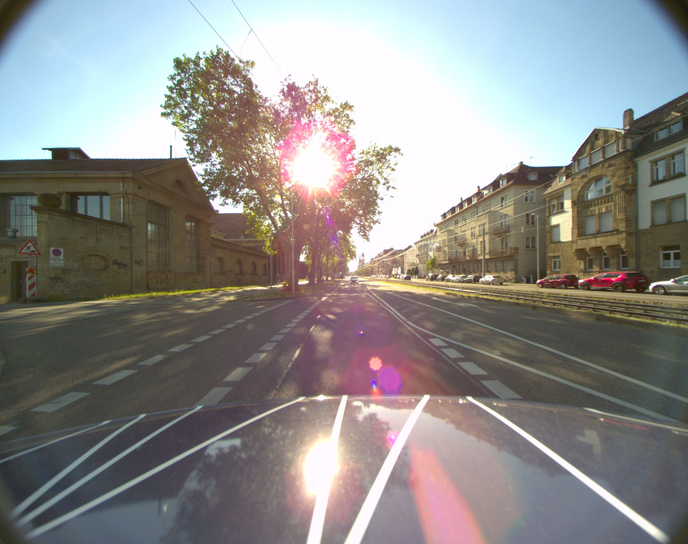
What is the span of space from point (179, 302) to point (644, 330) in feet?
58.0

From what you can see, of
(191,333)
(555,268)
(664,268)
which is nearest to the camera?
(191,333)

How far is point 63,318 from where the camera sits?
811cm

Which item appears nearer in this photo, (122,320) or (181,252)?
(122,320)

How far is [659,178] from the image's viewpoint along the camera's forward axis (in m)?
20.7

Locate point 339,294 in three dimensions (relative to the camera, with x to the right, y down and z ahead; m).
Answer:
(-0.55, 1.77, 21.34)

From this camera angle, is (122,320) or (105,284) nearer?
(122,320)

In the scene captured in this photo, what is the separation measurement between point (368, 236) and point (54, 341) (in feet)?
95.5

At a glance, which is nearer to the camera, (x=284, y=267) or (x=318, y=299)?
(x=318, y=299)

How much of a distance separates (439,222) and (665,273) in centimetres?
4863

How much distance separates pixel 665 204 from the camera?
2003cm

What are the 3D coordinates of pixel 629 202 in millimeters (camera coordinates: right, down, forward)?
(25895, -6559, 22020)

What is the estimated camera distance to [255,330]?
731 centimetres

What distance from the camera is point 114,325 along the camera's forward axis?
7534mm

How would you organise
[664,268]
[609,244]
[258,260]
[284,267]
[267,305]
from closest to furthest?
[267,305], [664,268], [609,244], [258,260], [284,267]

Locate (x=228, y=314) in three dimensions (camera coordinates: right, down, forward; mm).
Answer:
(-4799, 1619, 9966)

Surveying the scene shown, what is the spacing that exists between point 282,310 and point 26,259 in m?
12.7

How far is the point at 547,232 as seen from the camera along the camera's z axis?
104ft

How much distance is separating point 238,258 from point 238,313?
24.2m

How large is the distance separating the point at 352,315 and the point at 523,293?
16.6 metres

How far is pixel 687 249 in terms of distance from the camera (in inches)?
738

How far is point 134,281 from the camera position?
1602 cm

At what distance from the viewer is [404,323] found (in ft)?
25.1
